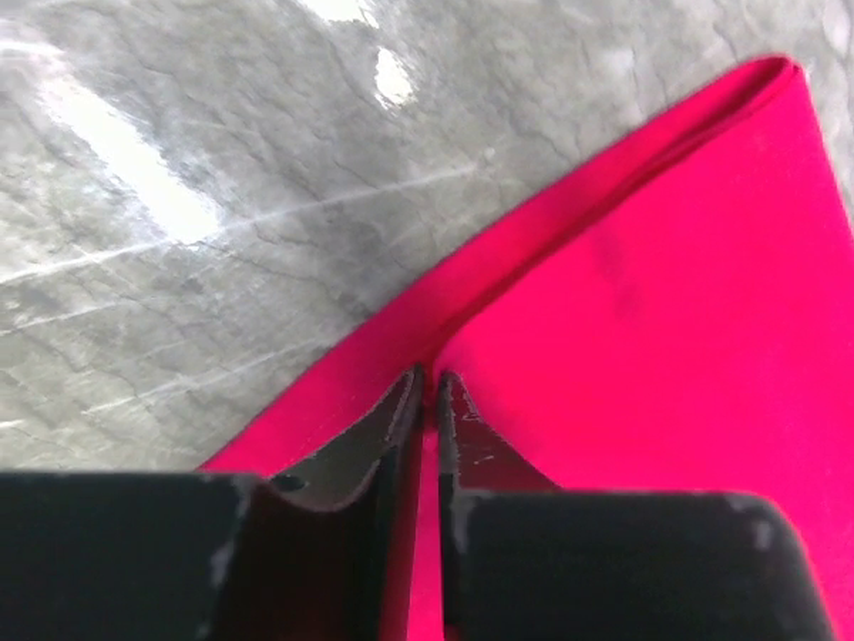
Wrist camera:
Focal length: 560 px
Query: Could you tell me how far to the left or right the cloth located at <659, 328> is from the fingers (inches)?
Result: Something like 2.7 inches right.
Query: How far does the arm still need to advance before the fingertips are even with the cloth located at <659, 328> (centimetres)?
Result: The cloth located at <659, 328> is 2.3 centimetres ahead.
